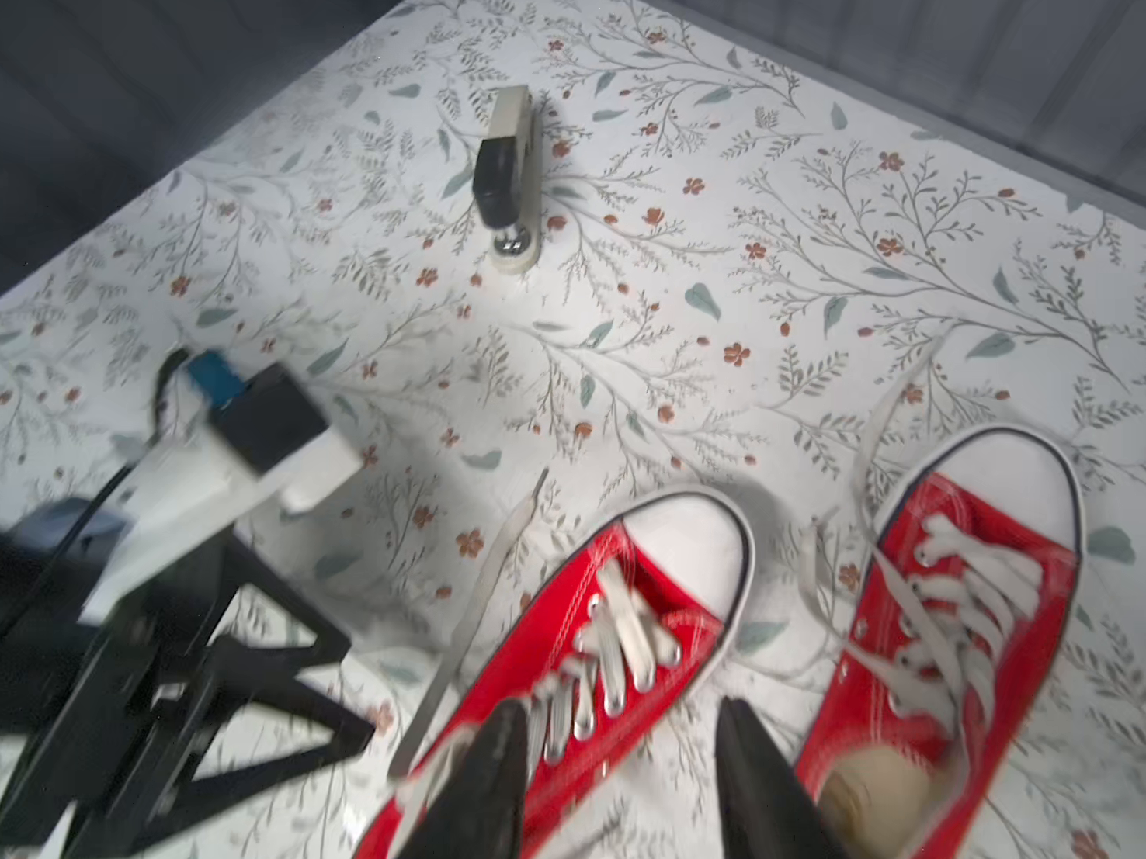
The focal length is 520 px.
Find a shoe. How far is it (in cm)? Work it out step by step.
Position in the image: (626, 629)
Endpoints: (489, 661), (608, 774)
Span in pixels = √((608 − 489)² + (774 − 661)²) = 164 px
Physical span ≈ 7.3 cm
Depth = focal length × physical span ÷ span in pixels = 520 × 7.3 ÷ 164 = 23.1 cm
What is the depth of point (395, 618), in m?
0.298
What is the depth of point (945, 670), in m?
0.202
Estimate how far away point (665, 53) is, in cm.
46.8
